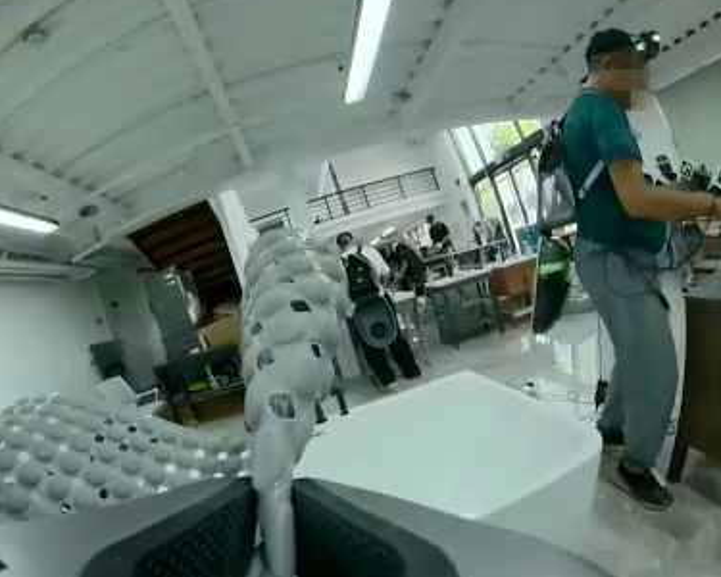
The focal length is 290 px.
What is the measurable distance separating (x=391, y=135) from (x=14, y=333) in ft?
16.932

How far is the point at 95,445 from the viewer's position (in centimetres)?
17.5

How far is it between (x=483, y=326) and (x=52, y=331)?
578.0 cm

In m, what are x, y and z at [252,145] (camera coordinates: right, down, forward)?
(-1.113, -1.646, 3.007)

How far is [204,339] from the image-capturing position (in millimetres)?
2983

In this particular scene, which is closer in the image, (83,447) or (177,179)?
(83,447)

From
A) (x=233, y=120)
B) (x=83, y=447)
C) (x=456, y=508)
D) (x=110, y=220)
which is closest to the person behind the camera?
(x=83, y=447)

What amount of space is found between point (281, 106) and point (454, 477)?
10.115 ft

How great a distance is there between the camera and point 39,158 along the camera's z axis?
4.445ft

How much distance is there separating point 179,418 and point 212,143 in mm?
2999

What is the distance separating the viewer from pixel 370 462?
820 millimetres

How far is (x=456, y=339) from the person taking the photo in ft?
12.035

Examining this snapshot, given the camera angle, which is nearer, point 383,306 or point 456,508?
point 456,508

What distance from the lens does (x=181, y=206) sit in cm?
312.8

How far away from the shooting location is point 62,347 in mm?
2489

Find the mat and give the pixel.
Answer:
(272,431)

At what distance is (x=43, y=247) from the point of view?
7.215 feet

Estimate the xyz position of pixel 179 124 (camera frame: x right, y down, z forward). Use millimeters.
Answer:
(-1452, -1509, 2087)
